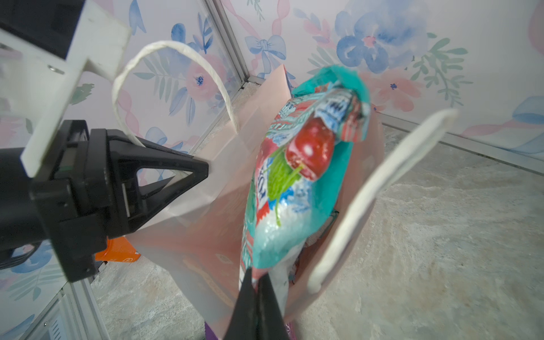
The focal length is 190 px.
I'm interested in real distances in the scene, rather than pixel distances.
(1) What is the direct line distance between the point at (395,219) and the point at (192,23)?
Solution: approximately 24.5 inches
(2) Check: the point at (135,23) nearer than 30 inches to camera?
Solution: yes
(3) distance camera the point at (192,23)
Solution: approximately 19.5 inches
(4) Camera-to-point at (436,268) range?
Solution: approximately 11.7 inches
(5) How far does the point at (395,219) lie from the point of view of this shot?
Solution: approximately 13.4 inches
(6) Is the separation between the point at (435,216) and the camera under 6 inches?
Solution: no
